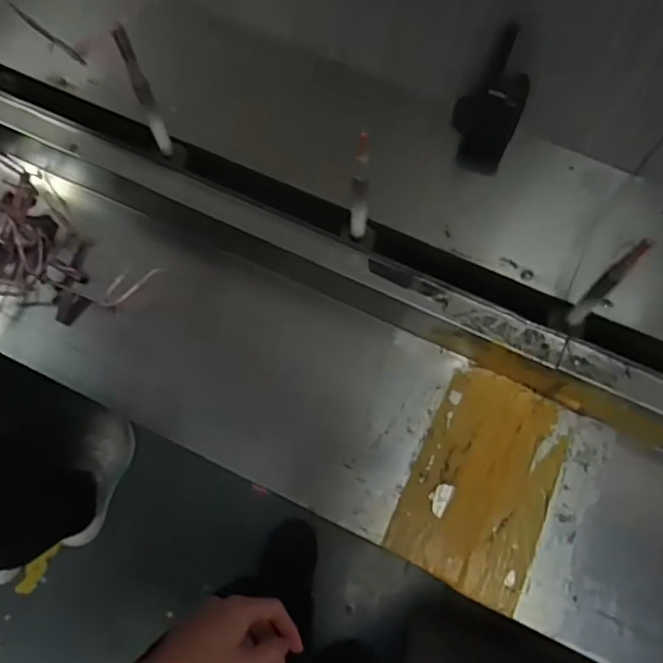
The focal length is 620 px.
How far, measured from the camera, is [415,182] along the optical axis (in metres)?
0.838

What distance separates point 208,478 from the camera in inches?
45.56

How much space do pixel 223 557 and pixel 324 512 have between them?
1.745ft

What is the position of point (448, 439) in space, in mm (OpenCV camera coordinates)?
(135, 125, 716)

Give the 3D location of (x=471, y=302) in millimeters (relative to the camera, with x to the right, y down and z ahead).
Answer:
(155, -33, 688)

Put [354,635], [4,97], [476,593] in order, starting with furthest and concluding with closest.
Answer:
1. [354,635]
2. [4,97]
3. [476,593]

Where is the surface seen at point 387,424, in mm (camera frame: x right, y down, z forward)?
(66, 109, 722)

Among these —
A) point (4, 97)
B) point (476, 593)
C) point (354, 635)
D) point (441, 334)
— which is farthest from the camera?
point (354, 635)

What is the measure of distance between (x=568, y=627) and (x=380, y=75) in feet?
2.269

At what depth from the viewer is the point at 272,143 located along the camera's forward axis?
859 millimetres

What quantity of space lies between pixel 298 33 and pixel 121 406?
0.531m

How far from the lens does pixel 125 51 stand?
60.7 centimetres

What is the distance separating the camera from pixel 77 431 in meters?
1.255

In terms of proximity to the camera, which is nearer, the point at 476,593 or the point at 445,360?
the point at 476,593

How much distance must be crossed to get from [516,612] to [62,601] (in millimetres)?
1101

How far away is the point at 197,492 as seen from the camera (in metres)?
1.155

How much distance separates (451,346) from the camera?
28.60 inches

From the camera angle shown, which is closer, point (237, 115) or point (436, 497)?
point (436, 497)

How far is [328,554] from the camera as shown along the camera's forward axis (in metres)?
1.403

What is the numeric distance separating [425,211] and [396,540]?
42.9 centimetres

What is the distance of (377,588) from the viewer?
4.412 ft

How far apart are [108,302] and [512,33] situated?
550 mm

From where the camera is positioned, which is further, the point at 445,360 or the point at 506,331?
the point at 445,360
